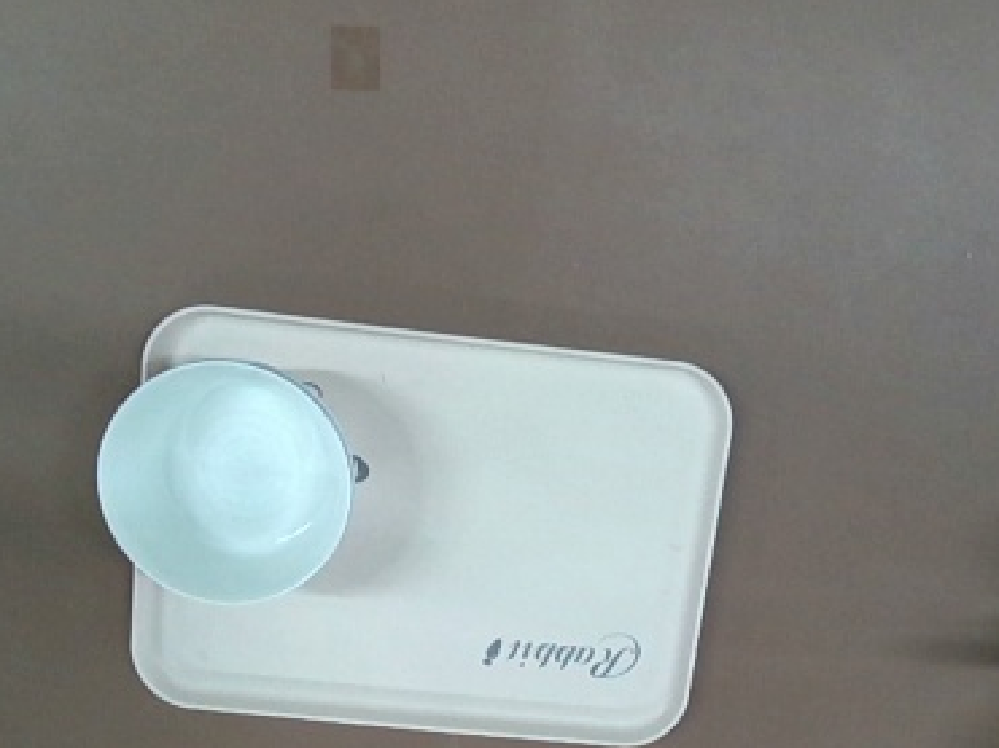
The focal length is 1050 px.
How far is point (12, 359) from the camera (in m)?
0.53
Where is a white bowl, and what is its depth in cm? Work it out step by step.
Location: (222, 469)
Endpoints: (98, 481), (351, 481)
Size in pixels = 351 - 98 = 253 px
Actual size ~ 11.9 cm
Depth = focal length * actual size / size in pixels = 1050 * 11.9 / 253 = 49.4 cm
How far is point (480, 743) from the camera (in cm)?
59.5
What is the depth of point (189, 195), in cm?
52.2
